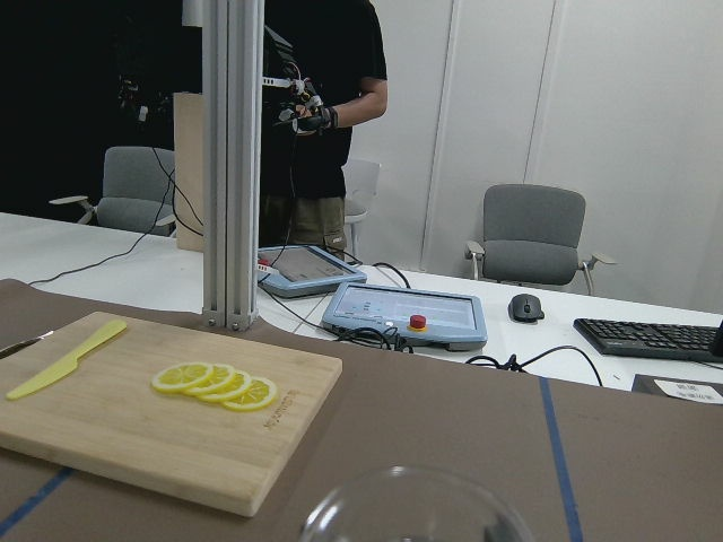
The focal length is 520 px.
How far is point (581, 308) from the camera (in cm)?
118.1
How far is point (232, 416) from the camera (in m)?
0.474
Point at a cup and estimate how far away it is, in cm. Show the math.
Location: (392, 503)
Edges: (319, 504), (506, 504)
Span in the image = 506 - 319 = 187 px
Physical span ≈ 15.1 cm
Depth = focal length × physical span / span in the image = 520 × 15.1 / 187 = 42.0 cm
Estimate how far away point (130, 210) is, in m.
2.416
